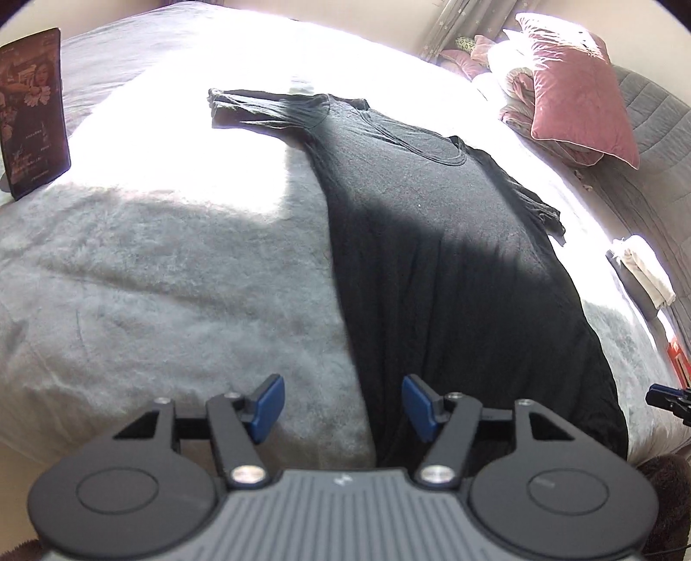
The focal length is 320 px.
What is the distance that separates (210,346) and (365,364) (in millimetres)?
97

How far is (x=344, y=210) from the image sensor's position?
0.931ft

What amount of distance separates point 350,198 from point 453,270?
0.390 ft

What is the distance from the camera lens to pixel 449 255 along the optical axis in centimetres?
30.2

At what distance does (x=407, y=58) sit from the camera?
1109 mm

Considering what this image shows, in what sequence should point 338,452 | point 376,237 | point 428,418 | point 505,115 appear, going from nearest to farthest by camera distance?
point 428,418 → point 338,452 → point 376,237 → point 505,115

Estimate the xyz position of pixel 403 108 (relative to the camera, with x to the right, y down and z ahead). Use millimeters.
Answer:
(123, -396, 557)

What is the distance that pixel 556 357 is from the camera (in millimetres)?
276

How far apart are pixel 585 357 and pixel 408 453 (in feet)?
0.893

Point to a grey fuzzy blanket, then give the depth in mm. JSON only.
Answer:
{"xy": [151, 294], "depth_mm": 182}

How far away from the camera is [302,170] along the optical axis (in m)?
0.310

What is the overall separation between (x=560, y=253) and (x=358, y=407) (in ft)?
1.441

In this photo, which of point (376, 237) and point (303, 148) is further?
point (303, 148)

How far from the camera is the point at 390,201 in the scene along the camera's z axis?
32.0 centimetres

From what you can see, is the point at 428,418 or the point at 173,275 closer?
the point at 428,418

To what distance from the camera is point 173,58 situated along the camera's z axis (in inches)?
16.88

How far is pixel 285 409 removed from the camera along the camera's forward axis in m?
0.172

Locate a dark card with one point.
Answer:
(32, 112)

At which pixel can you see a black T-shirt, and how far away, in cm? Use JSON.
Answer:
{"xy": [454, 268], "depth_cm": 29.2}

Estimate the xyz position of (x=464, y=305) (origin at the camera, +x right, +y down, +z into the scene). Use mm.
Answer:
(106, 1, 268)
